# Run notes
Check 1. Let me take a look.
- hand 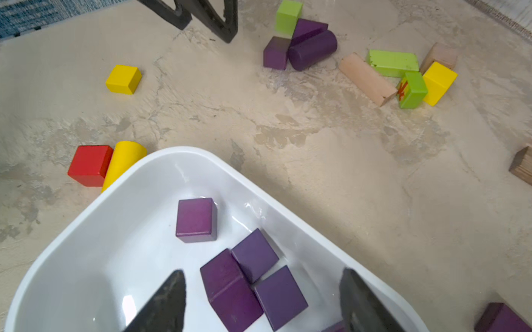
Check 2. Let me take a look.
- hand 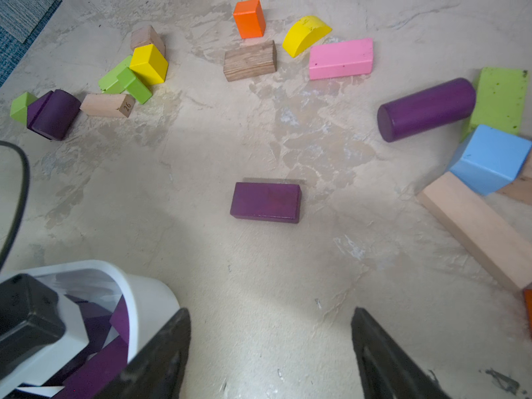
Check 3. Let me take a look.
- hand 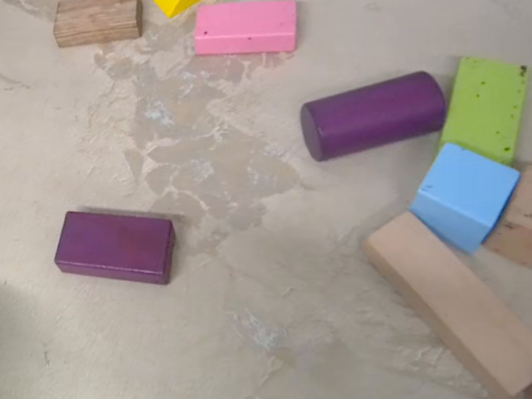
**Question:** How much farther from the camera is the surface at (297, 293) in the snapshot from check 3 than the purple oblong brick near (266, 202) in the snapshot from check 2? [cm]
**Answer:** 8.2 cm

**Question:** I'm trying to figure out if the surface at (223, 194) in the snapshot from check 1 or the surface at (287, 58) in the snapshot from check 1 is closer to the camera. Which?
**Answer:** the surface at (223, 194) in the snapshot from check 1

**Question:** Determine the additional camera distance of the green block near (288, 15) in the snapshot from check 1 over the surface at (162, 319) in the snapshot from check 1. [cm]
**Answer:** 25.6 cm

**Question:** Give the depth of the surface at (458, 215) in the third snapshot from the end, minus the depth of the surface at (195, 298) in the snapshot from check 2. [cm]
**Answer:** 5.7 cm

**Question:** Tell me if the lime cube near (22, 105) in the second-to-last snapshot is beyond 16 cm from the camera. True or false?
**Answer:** true

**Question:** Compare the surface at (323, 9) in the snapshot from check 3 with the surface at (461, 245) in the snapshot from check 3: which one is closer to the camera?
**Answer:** the surface at (461, 245) in the snapshot from check 3

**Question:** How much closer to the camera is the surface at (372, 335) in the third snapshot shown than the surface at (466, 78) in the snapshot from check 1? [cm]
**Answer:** 6.1 cm

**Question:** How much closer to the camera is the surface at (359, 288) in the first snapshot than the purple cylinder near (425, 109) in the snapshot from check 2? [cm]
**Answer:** 8.0 cm

